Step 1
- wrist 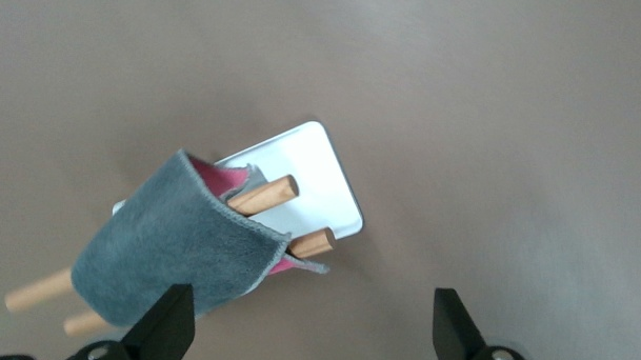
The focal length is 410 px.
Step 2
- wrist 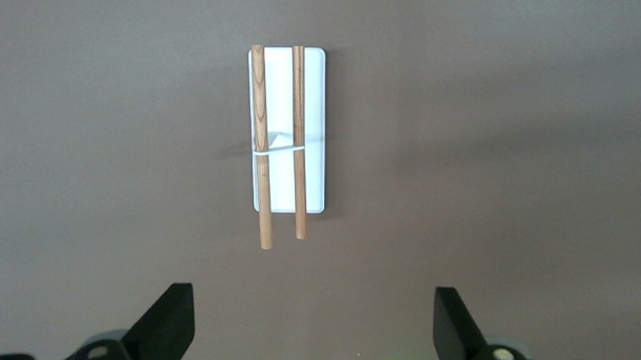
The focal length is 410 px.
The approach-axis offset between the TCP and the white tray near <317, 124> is 427 mm.
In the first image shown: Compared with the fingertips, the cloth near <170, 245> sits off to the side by 98 mm to the left.
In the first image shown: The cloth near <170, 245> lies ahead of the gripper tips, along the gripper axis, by 95 mm.
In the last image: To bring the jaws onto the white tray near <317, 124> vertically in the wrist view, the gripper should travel 70 mm up.
